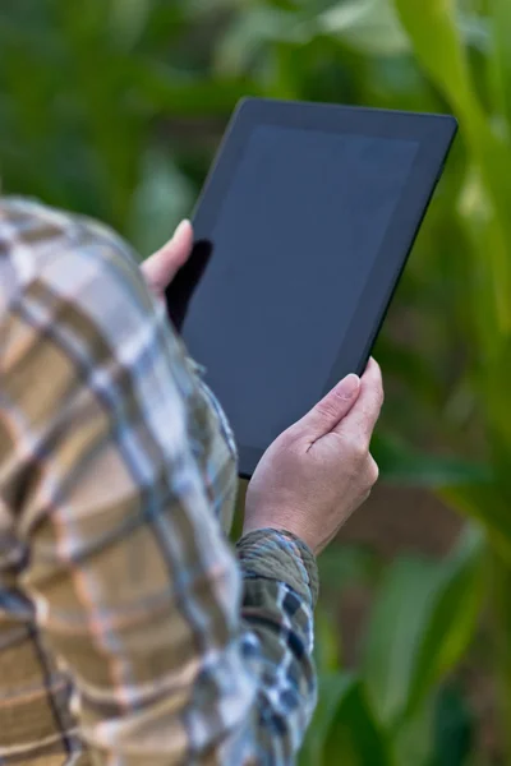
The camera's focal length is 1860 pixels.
So how far away from us is the tablet computer at x=300, y=252 in this picture? (Unit: metres) Round it. Answer: 1.09
What's the z-distance of pixel x=267, y=575 from the camera? (Unit: metres) Round it. Answer: 0.90
Pixel x=502, y=261: less than 2 meters from camera? Answer yes or no. Answer: Yes
Estimate the distance between the camera and pixel x=303, y=321. (Unit: metres) Round it. Answer: 1.07
Between the tablet computer at x=300, y=252 and pixel x=267, y=575, how far is it? (Unit: metres) Round it. Answer: 0.26
the depth at pixel x=341, y=327? (Unit: metres) Round it. Answer: 1.05
Tell me how far it is between pixel x=341, y=327 and pixel x=502, y=261. (Unit: metres) Round it. Answer: 0.50
